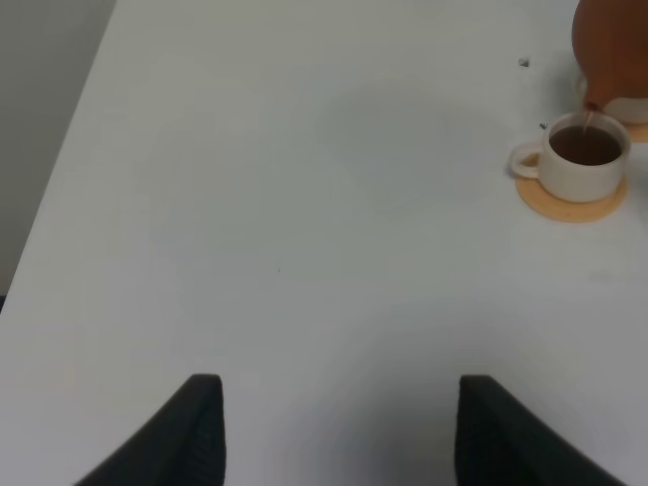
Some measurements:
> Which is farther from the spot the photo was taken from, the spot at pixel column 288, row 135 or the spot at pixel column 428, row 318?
spot at pixel column 288, row 135
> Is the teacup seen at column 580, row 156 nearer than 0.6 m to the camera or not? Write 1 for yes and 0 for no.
1
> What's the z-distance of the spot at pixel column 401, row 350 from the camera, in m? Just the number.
0.359
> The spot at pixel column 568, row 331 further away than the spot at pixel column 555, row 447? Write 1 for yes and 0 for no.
1
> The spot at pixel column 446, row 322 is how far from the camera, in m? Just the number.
0.367
